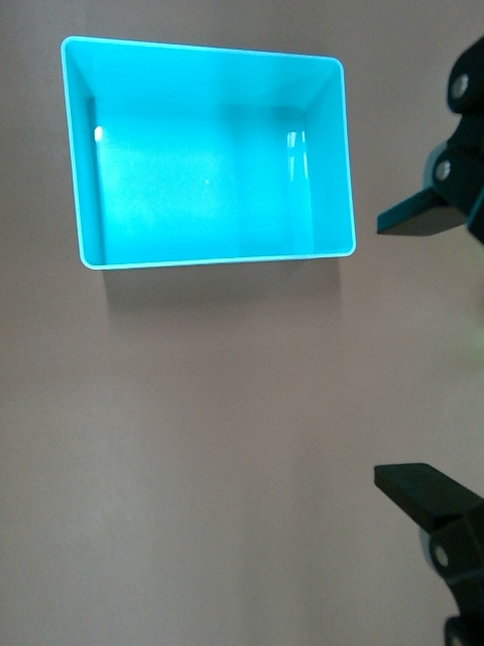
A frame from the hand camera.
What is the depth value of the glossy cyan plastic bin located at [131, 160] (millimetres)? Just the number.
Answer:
513
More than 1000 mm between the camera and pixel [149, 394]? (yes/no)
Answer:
No.
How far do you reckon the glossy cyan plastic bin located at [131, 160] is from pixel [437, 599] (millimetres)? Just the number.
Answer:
833
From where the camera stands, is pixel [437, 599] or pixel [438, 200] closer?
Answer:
pixel [438, 200]
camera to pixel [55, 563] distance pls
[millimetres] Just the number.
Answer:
504
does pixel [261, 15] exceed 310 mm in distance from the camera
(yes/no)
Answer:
Yes.
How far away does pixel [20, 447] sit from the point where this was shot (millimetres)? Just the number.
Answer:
491
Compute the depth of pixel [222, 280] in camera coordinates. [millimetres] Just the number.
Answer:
546
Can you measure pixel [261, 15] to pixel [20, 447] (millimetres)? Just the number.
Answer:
672
